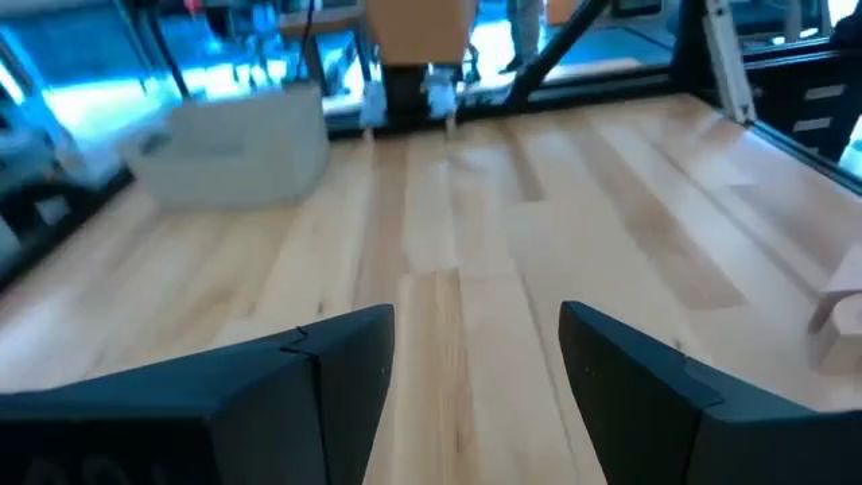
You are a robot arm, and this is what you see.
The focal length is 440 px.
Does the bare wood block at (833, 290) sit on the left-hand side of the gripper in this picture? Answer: No.
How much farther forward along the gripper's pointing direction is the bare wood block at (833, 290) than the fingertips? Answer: Approximately 11.3 centimetres.
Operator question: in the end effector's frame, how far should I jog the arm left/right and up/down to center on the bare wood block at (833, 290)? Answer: Right: 20.1 centimetres / down: 4.5 centimetres.
